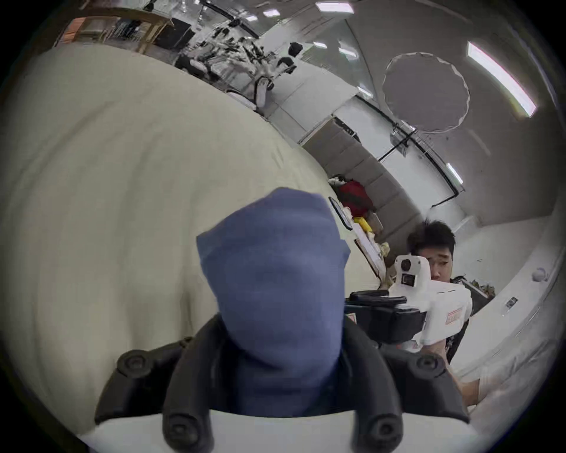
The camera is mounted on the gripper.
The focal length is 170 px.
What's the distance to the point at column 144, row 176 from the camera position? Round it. 12 centimetres.
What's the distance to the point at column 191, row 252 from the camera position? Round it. 12 centimetres.
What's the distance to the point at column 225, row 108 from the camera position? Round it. 47 centimetres.
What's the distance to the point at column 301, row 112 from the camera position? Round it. 258 centimetres.
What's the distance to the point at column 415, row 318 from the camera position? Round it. 11 centimetres.
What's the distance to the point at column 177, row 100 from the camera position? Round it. 26 centimetres.
